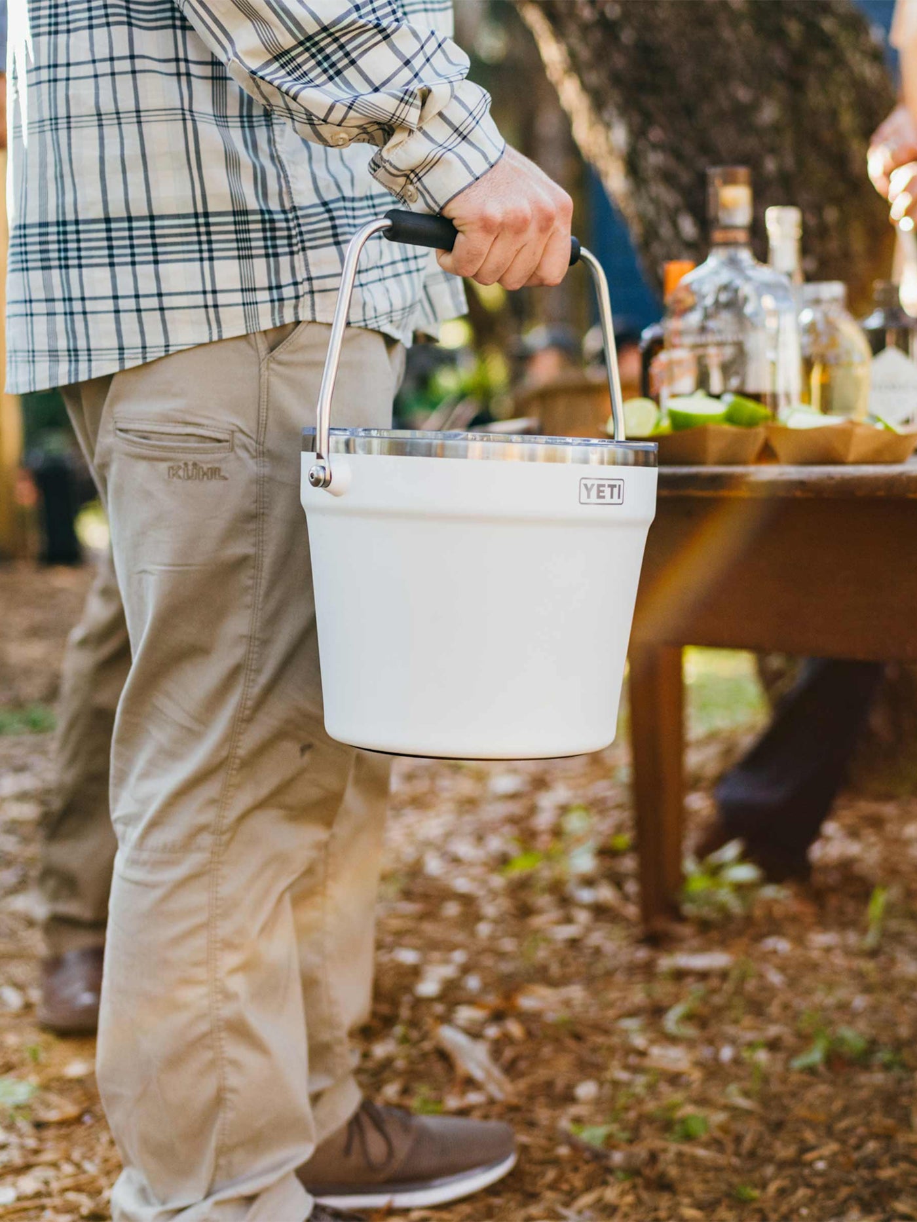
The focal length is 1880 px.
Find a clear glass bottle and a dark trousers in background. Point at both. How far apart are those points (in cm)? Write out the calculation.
Clear glass bottle: at (737, 308), depth: about 209.7 cm
Dark trousers in background: at (798, 758), depth: about 276.6 cm
Offset in the image plane: about 58.7 cm
Depth offset = 276.6 - 209.7 = 66.9 cm
Total distance = sqrt(offset in the image plane^2 + depth offset^2) = sqrt(58.7^2 + 66.9^2) = 89.0 cm
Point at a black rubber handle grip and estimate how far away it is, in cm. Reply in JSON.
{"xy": [437, 232], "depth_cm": 157.5}
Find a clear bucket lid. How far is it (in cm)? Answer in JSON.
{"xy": [486, 446], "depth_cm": 147.0}
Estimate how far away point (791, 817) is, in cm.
274.9
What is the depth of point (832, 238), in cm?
293.9
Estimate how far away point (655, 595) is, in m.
1.903
